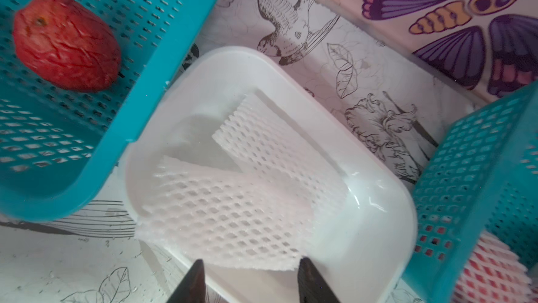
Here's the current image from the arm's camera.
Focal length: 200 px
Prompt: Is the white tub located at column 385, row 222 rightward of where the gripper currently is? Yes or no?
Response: Yes.

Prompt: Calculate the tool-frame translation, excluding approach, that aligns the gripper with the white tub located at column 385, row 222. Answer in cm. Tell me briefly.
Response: Move 12.9 centimetres right and 5.6 centimetres down.

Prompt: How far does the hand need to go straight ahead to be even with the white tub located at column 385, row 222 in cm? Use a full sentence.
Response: The approach depth from the fingertips to the white tub located at column 385, row 222 is about 9.0 centimetres.

